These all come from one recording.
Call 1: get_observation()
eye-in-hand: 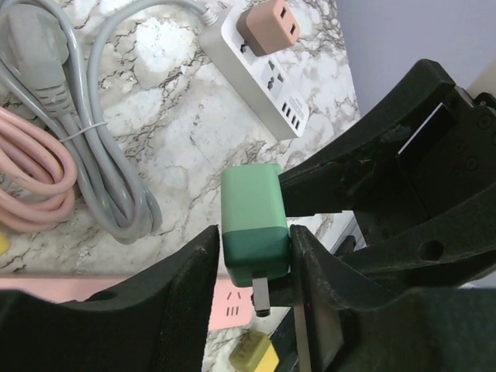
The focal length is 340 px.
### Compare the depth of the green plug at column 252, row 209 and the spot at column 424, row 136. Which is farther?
spot at column 424, row 136

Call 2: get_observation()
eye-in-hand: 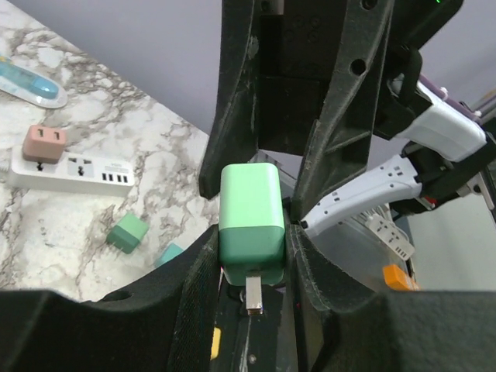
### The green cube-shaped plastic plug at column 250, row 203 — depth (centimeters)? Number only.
14

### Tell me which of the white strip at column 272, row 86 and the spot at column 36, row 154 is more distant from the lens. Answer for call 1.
white strip at column 272, row 86

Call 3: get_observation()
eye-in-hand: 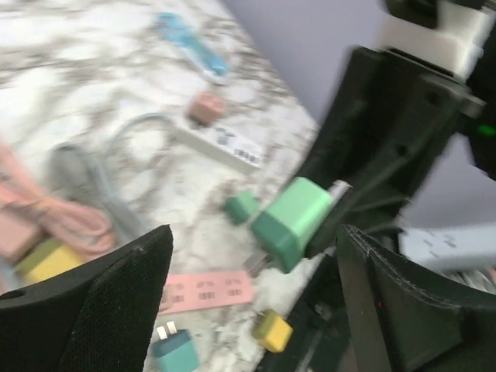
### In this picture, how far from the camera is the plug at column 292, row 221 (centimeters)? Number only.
19

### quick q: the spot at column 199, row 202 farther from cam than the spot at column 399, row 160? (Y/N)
Y

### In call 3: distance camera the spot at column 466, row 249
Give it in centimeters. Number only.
44

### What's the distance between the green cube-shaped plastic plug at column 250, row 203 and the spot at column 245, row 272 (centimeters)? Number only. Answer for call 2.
3

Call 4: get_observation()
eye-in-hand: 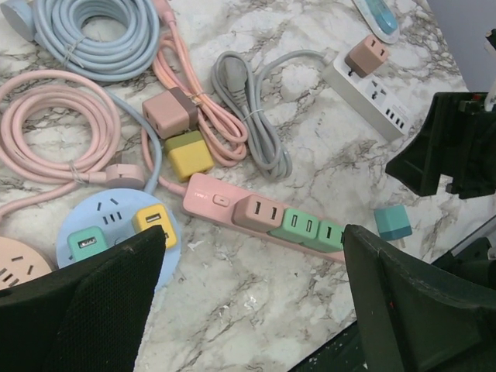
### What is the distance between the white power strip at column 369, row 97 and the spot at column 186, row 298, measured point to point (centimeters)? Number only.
37

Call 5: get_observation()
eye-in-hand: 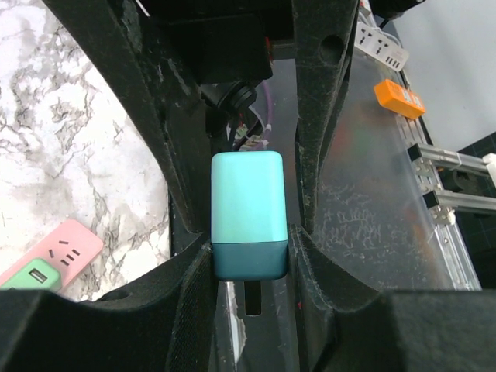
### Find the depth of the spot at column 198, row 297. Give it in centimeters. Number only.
10

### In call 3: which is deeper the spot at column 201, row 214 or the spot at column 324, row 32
spot at column 324, row 32

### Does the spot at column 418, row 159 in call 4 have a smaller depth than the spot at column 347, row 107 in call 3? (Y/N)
N

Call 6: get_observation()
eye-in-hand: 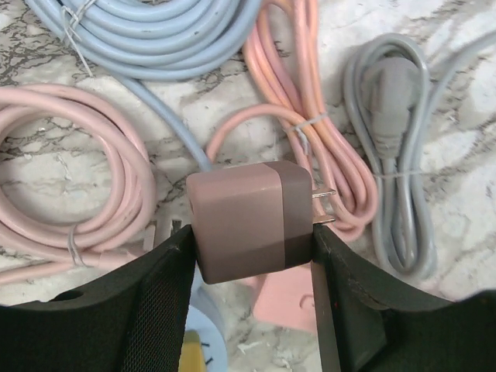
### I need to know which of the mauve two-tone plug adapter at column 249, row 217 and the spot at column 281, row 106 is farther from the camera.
spot at column 281, row 106

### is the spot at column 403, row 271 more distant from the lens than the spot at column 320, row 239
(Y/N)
Y

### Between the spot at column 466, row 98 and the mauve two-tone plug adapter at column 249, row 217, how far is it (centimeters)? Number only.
21

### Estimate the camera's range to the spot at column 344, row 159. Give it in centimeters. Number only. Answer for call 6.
21

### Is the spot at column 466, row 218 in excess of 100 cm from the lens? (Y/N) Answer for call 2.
Y

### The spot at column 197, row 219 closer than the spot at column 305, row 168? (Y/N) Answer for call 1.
N

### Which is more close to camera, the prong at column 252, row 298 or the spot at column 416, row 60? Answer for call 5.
prong at column 252, row 298

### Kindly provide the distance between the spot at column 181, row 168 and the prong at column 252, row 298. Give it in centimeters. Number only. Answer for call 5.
6

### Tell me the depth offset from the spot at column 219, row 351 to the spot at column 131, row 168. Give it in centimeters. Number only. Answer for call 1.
-12

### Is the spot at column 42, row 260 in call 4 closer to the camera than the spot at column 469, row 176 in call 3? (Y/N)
Y

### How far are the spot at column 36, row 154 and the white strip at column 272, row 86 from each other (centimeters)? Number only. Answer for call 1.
24

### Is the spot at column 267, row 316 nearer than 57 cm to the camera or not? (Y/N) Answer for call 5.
Y

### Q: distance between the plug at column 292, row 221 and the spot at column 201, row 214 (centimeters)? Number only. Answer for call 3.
32

